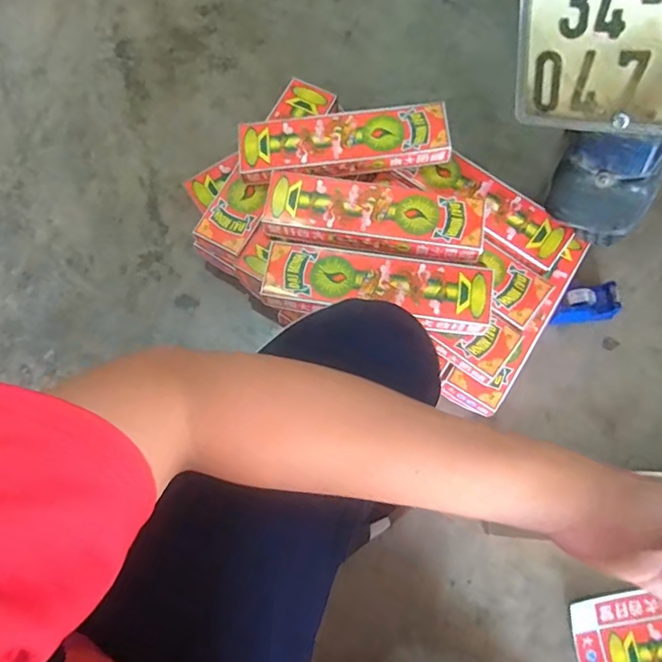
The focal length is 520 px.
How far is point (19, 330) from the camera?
871mm

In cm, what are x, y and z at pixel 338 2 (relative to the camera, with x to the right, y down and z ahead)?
(1.5, -66.9, 105.4)

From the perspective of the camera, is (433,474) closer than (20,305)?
Yes

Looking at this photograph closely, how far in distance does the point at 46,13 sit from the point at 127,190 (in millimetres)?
478

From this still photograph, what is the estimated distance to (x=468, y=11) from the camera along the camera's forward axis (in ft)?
3.374

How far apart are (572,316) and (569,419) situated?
161 mm

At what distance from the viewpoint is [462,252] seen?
2.360 ft

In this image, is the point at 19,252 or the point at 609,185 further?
the point at 19,252

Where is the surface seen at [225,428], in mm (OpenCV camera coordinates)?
(-58, 53, 284)

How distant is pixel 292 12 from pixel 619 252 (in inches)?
30.85

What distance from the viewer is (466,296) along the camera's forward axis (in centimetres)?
69.5

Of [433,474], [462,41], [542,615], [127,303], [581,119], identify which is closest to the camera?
[433,474]

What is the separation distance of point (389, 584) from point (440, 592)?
7.4 centimetres

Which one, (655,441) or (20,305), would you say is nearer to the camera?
(655,441)

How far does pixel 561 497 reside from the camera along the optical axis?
27.3 cm

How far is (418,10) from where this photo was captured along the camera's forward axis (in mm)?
1045

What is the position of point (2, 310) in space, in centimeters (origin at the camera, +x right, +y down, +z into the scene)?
(-55.8, -3.5, 87.9)

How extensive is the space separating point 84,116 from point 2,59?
23.9 cm

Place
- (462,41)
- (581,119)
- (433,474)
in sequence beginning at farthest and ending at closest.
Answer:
1. (462,41)
2. (581,119)
3. (433,474)

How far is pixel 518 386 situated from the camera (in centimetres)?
83.0

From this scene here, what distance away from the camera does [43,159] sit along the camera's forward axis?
3.204 feet

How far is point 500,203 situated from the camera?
779 mm

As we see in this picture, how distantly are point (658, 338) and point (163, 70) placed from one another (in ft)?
3.326
